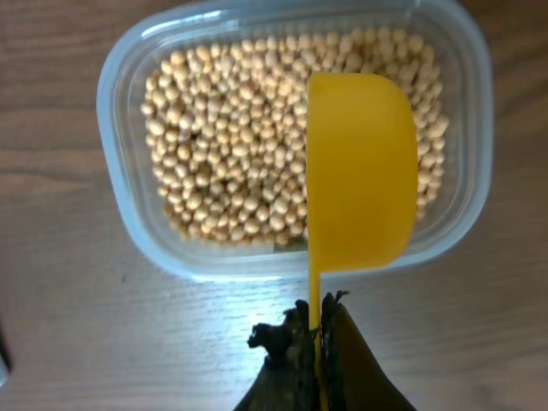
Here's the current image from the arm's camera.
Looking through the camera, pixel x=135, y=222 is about 17 centimetres away.
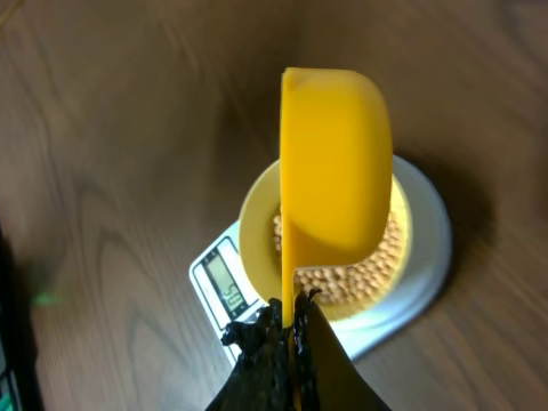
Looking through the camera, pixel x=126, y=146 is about 47 centimetres away.
